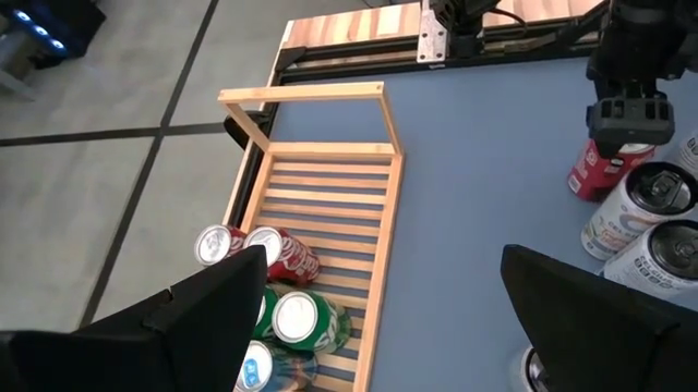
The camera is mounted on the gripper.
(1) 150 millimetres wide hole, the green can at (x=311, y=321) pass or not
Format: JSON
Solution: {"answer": true}
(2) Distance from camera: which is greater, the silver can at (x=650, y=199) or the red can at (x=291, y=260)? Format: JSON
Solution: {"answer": "red can"}
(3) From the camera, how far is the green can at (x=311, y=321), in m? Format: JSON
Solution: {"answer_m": 0.379}
